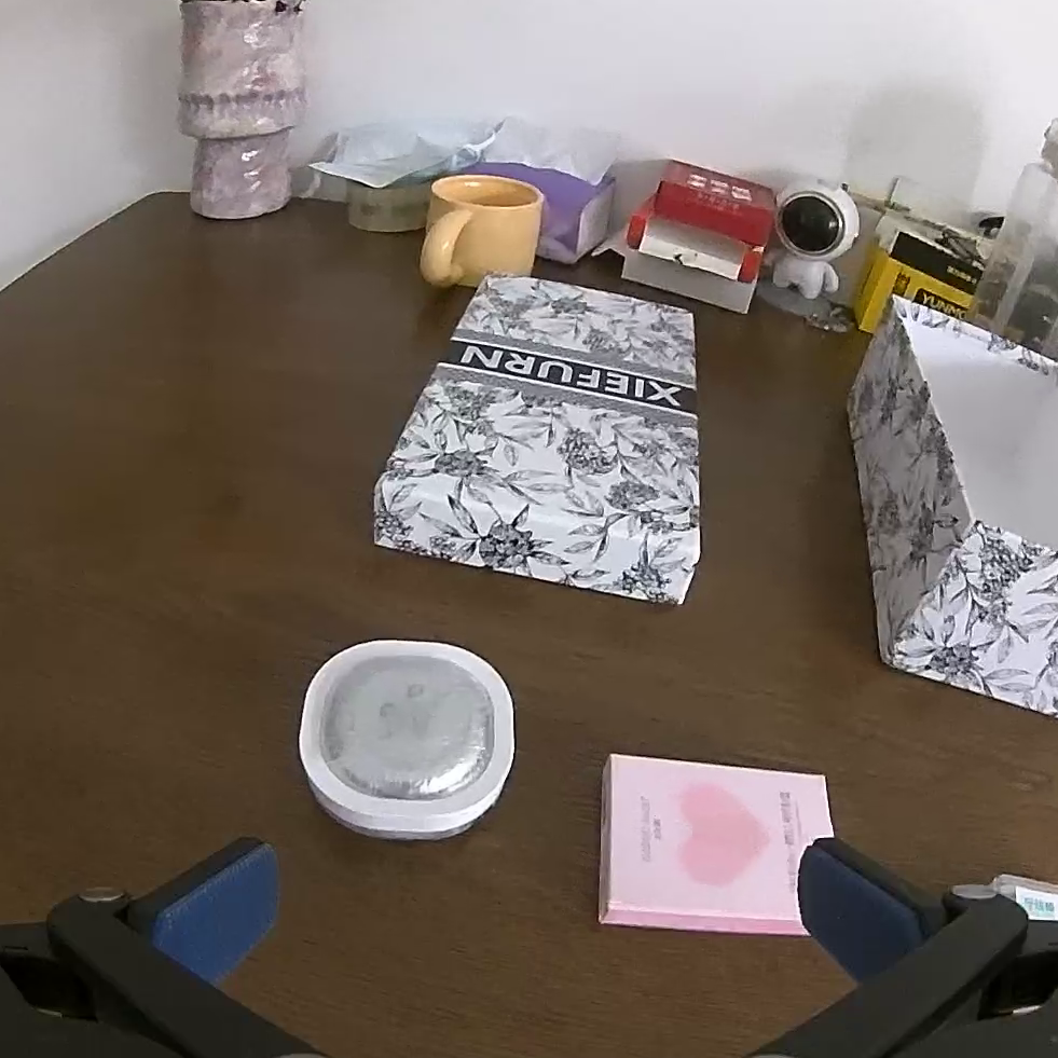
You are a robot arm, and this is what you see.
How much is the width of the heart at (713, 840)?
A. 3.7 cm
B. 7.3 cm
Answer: A.
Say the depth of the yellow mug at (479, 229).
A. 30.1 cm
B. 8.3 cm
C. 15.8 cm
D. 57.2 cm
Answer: D.
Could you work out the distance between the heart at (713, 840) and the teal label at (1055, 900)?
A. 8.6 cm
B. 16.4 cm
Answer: B.
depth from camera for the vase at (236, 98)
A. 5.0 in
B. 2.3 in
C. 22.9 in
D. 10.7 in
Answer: C.
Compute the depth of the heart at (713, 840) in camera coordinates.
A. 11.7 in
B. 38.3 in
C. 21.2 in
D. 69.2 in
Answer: A.
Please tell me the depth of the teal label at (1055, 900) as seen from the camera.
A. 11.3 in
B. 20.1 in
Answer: A.
